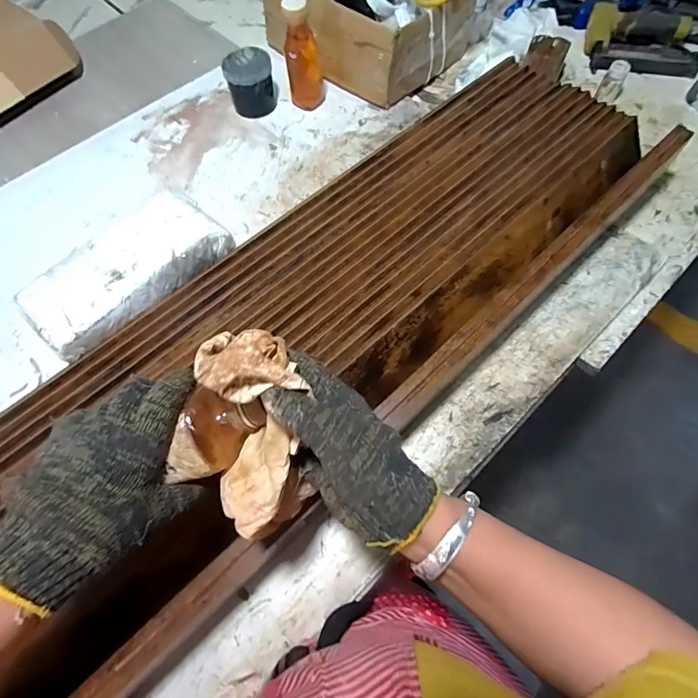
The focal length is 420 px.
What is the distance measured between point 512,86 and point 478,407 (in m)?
0.501

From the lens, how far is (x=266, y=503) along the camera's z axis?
0.294 m

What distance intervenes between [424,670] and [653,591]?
4.021ft

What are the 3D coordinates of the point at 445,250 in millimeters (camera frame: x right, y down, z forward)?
(119, -121, 514)

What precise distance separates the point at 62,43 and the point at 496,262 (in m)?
0.879

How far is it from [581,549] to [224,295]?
3.987 ft

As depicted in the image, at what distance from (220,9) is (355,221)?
72.5cm

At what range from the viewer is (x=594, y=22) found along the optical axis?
0.786m

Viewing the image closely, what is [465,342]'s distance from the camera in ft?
1.463

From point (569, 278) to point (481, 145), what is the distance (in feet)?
0.732

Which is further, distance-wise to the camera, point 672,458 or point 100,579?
point 672,458

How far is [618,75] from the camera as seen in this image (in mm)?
700

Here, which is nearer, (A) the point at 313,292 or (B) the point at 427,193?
(A) the point at 313,292

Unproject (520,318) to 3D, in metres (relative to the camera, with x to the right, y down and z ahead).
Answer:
(0.224, -0.041, 0.550)

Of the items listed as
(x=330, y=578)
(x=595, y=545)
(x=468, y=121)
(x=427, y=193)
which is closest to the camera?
(x=330, y=578)

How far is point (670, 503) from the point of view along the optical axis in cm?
119.7

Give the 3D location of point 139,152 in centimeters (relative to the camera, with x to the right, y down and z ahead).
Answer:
(-35.9, -33.7, 70.2)

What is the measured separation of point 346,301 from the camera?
49.0 centimetres

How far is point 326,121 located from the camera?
72.6cm

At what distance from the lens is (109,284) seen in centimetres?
47.2

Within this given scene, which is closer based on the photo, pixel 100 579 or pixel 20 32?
pixel 100 579

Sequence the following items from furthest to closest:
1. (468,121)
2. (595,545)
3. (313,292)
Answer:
(595,545) → (468,121) → (313,292)

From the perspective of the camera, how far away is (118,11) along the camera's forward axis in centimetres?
87.5
